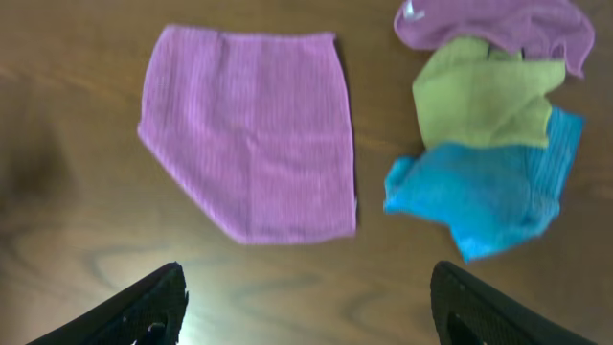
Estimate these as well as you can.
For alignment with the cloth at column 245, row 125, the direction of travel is left.
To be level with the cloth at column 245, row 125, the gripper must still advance 348 mm.
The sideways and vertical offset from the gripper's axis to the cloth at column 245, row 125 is 83 mm left and 50 mm down.
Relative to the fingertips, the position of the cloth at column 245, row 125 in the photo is higher.
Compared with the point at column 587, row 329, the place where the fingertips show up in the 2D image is higher.
